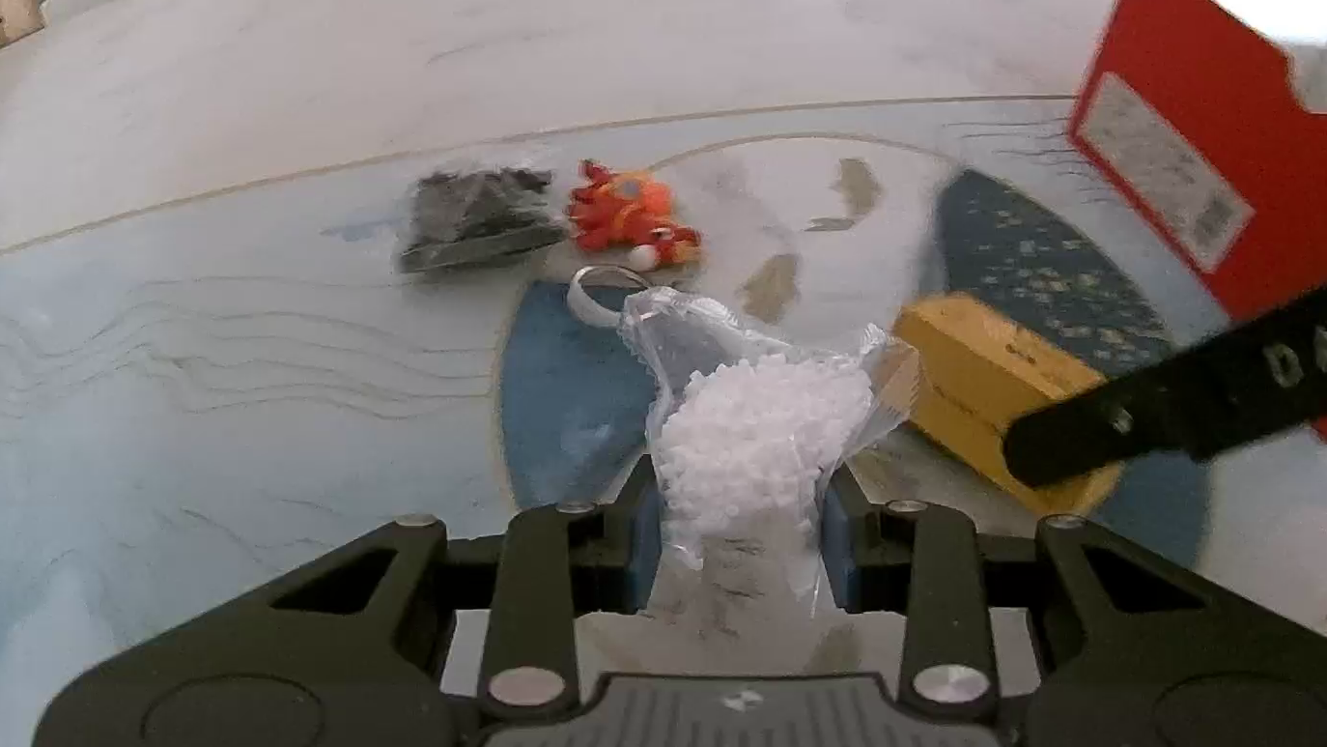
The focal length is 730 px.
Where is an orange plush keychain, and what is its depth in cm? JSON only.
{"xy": [628, 221], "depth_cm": 24.3}
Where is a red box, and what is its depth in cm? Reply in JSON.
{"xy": [1250, 159], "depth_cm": 23.8}
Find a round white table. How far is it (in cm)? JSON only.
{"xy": [649, 4], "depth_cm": 37.4}
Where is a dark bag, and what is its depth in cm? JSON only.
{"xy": [472, 221], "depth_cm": 21.9}
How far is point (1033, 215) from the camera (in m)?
0.285
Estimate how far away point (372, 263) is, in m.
0.229
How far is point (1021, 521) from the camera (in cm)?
19.0
